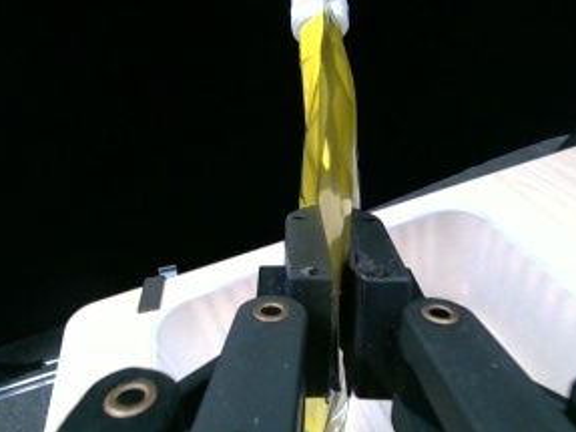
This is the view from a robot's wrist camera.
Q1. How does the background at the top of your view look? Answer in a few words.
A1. Almost completely black

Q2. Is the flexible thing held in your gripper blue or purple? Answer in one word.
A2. Yellow

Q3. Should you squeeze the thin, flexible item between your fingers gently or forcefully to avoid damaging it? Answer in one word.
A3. Gently

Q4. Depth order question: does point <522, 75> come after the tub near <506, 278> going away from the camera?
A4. yes

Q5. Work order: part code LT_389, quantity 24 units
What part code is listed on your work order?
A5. Part code LT_389

